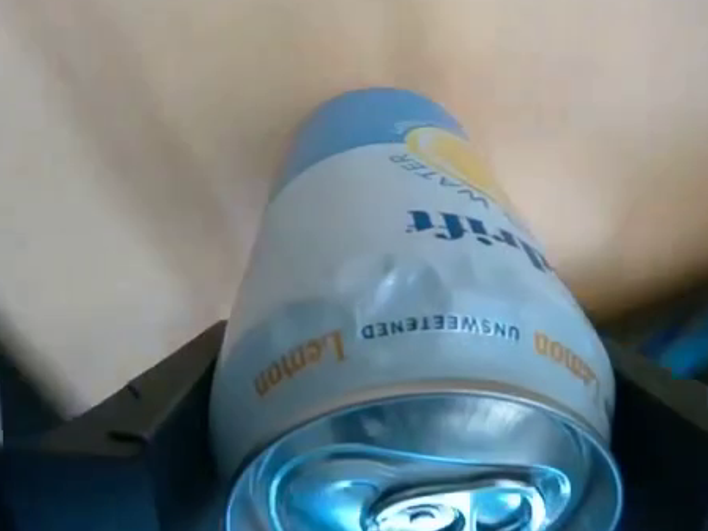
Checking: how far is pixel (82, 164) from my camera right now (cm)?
~18.1 cm.
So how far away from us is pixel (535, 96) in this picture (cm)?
~18.5 cm.
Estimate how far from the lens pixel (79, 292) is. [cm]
~20.4 cm.
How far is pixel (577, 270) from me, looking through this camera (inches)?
~8.8 in.
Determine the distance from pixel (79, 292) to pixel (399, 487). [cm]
~17.5 cm.
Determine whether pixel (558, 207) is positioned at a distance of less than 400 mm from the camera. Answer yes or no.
Yes.
